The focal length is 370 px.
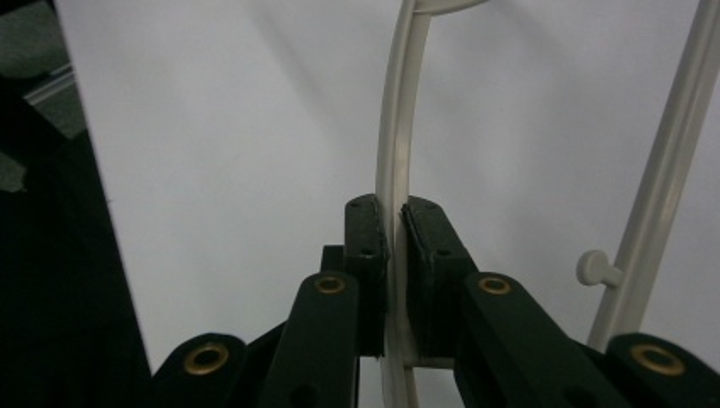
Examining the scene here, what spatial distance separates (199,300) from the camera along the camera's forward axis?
6.48 inches

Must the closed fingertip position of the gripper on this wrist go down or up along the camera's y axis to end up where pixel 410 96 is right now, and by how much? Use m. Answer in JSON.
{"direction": "up", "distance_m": 0.033}

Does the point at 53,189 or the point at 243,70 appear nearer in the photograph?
the point at 243,70

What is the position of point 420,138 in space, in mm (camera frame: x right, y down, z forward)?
(29, -31, 178)

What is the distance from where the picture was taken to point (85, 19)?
9.95 inches

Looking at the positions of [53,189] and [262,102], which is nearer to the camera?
[262,102]

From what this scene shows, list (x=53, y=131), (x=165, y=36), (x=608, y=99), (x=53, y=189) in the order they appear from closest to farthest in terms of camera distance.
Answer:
(x=608, y=99) < (x=165, y=36) < (x=53, y=189) < (x=53, y=131)

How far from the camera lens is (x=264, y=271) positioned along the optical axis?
0.17 m

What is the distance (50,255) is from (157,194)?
0.491ft

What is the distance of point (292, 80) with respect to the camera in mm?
203

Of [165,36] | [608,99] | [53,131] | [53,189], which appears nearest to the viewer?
[608,99]

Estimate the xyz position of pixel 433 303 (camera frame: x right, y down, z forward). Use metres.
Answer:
(0.015, 0.020, 0.073)

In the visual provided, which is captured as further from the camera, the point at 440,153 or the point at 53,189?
the point at 53,189

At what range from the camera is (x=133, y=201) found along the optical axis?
0.19 meters

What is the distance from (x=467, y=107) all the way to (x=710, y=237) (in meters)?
0.11

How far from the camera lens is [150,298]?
168 mm

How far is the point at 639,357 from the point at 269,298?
13.4cm

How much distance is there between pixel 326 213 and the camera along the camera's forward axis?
17.1 centimetres

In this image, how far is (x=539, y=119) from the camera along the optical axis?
0.17m

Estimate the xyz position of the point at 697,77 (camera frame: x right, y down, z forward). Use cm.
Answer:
(8.2, -3.1, 8.9)

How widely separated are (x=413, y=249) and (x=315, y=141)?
0.387 feet

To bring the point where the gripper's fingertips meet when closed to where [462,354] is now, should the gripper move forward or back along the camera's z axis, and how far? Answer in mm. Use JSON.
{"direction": "back", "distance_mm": 41}

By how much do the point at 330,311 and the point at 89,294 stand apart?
0.870 feet

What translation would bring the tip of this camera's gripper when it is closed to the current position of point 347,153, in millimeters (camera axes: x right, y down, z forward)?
(-15, -31, 69)

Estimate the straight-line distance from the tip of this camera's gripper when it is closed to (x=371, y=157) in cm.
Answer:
7.2

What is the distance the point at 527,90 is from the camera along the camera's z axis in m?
0.18

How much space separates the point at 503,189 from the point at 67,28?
0.992 feet
